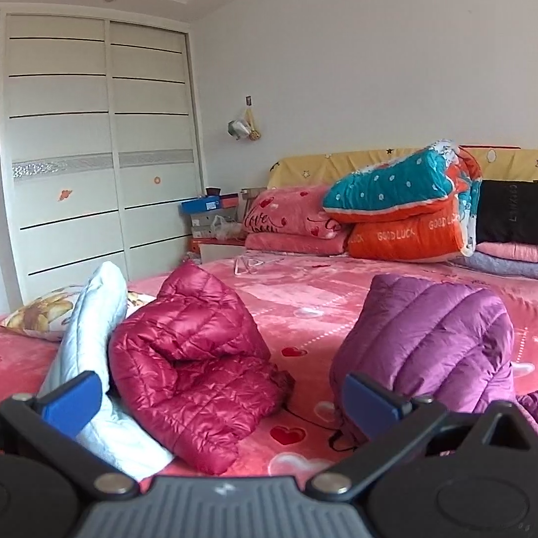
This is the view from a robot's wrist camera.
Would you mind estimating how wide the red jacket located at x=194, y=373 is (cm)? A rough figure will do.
25
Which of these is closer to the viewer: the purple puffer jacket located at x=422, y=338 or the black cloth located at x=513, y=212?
purple puffer jacket
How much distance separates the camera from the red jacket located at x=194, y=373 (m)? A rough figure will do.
0.57
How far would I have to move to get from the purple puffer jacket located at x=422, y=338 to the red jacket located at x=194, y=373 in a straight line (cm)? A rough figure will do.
34
